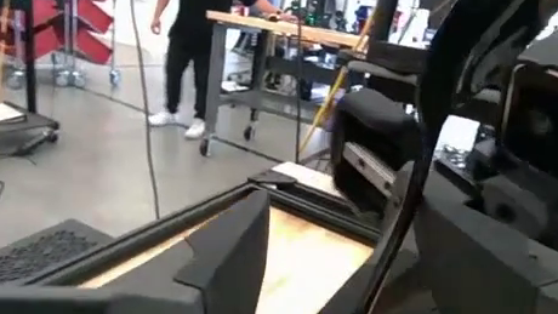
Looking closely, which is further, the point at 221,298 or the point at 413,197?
the point at 413,197

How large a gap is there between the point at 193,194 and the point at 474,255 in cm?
232.7

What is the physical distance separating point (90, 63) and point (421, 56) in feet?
14.92

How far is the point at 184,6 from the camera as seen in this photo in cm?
292.3

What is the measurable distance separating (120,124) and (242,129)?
0.99m

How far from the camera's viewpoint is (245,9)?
9.453ft

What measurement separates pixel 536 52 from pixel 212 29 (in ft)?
9.97

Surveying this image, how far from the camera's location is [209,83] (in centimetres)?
291.7

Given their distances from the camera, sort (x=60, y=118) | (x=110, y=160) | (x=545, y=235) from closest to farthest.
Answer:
1. (x=545, y=235)
2. (x=110, y=160)
3. (x=60, y=118)

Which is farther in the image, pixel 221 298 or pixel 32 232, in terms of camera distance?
pixel 32 232

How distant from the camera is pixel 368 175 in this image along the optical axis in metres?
0.20

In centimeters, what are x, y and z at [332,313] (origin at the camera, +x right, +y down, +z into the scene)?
(1.6, 4.7, 11.8)

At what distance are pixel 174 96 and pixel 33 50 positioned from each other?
3.279ft

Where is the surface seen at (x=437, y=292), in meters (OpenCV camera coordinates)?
(0.037, 0.031, 0.089)

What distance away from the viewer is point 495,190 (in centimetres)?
14.0

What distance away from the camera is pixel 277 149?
3226mm

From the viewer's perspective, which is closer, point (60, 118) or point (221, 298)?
point (221, 298)

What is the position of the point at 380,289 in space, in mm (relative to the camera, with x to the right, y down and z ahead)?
(30, 40, 117)

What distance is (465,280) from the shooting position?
76 mm

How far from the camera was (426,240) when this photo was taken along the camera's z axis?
9.4 centimetres

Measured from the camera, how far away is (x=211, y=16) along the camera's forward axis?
2.66m

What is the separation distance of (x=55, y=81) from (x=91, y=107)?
0.73 meters

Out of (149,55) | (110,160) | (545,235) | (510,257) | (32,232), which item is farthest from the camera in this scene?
(149,55)
